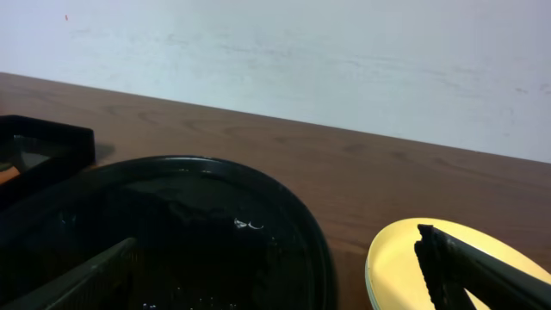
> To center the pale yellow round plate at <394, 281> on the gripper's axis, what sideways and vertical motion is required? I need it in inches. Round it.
5 in right; 6 in down.
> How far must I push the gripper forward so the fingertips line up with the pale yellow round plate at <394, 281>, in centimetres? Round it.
13 cm.
